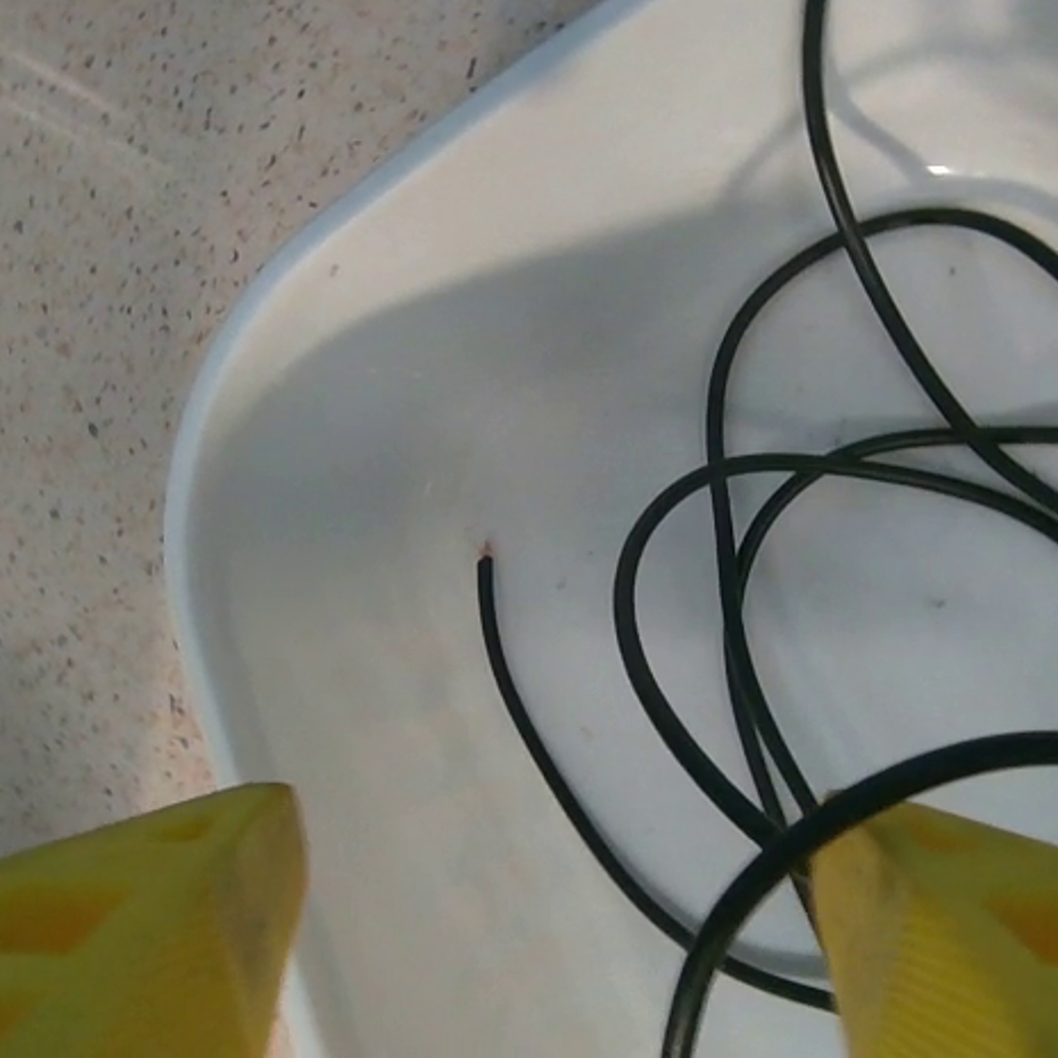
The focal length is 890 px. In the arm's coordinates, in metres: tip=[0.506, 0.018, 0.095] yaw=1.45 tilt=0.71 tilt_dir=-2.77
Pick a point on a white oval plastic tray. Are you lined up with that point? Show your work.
White oval plastic tray: at (337, 422)
Spot straight below the gripper: (713, 750)
Error right in the picture: about -0.055 m
Error up in the picture: about 0.058 m
Picture right, in the arm's axes = (cos(yaw), sin(yaw)) = (cos(1.45), sin(1.45)) = (0.121, 0.993)
Picture up, in the arm's axes = (-sin(yaw), cos(yaw)) = (-0.993, 0.121)
Move = error right * picture right + error up * picture up = -0.055 * (0.121, 0.993) + 0.058 * (-0.993, 0.121) = (-0.064, -0.048) m
Target = tip + move = (0.506, 0.018) + (-0.064, -0.048) = (0.442, -0.030) m
Length of the move = sqrt((-0.064)^2 + (-0.048)^2) = 0.080 m
Lined up (within 0.02 m)? 0.080 >= 0.02, so no
